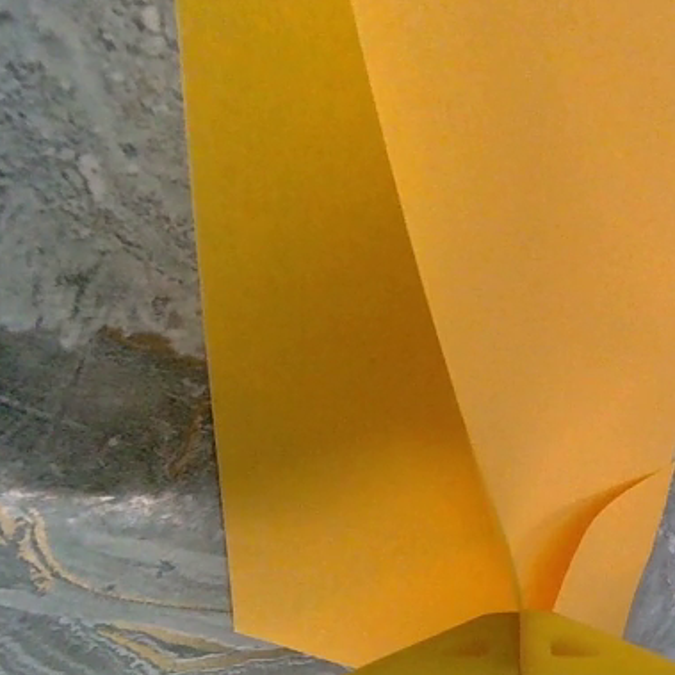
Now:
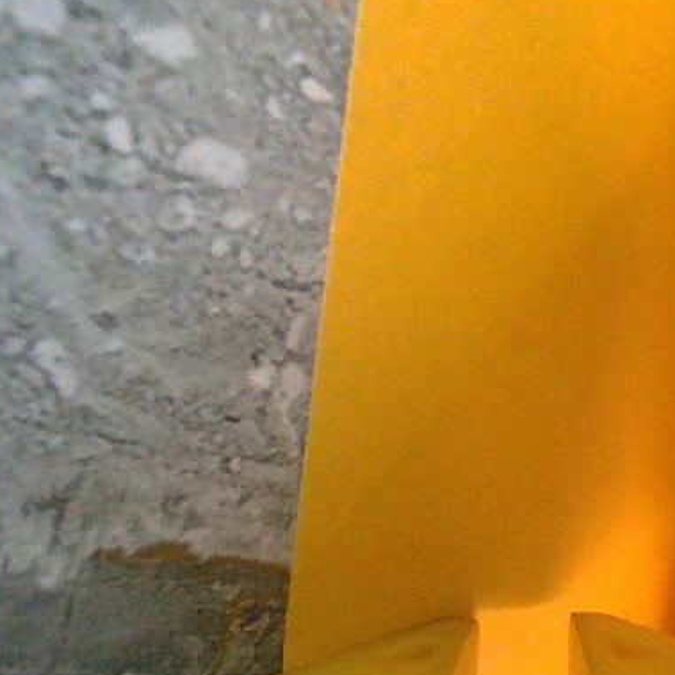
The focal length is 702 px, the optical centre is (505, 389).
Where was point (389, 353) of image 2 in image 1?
[330, 218]
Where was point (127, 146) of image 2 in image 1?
[156, 28]
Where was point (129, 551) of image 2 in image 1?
[126, 333]
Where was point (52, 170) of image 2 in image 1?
[106, 35]
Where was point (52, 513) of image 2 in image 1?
[76, 288]
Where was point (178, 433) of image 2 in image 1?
[171, 247]
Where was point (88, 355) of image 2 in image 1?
[114, 172]
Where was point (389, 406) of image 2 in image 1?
[328, 261]
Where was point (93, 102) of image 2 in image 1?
out of view
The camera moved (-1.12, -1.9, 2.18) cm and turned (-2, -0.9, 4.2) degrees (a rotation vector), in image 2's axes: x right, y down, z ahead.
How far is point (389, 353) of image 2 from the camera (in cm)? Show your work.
Same point in image 1: (330, 218)
Lens distortion: small
Corrected for the turn = (330, 218) rotated by (2, 0.9, -4.2) degrees = (327, 206)
Disparity in y = 206 - 353 = -147 px
Pixels from centre = 206 - 389 = -183 px
Depth = (focal length * move down - pixels from centre * move ahead) / disparity = (702 * (-1.9) - (-183) * 2.18) / (-147) = (-1333.8 - (-398.94)) / (-147) = -934.86 / (-147) = 6.4 cm
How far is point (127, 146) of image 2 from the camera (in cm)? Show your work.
Same point in image 1: (156, 28)
Lens distortion: small
Corrected for the turn = (156, 28) rotated by (2, 0.9, -4.2) degrees = (137, 26)
Disparity in y = 26 - 146 = -120 px
Pixels from centre = 26 - 389 = -363 px
Depth = (focal length * move down - pixels from centre * move ahead) / disparity = (702 * (-1.9) - (-363) * 2.18) / (-120) = (-1333.8 - (-791.34)) / (-120) = -542.46 / (-120) = 4.5 cm
